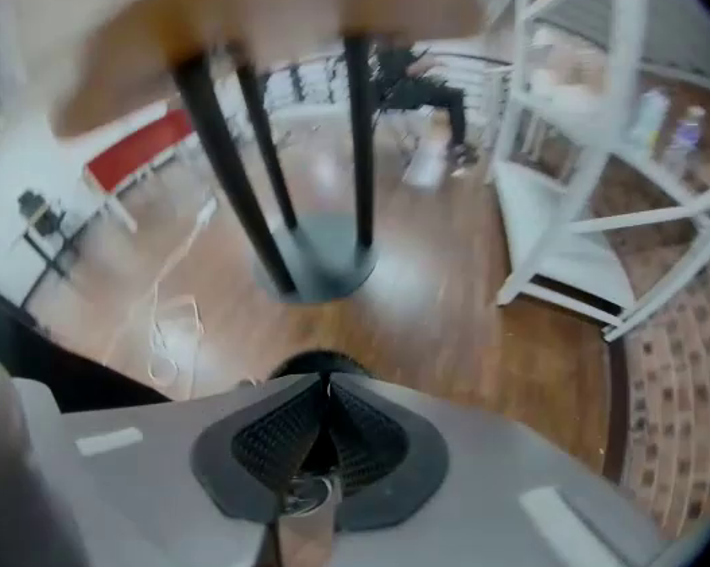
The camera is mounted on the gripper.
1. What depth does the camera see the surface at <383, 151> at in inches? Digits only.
58.6
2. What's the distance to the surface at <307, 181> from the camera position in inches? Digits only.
49.0
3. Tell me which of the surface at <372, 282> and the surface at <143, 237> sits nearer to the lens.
surface at <372, 282>
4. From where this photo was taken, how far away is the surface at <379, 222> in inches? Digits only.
36.8
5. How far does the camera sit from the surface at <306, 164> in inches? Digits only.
56.1
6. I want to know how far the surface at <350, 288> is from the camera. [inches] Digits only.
28.4
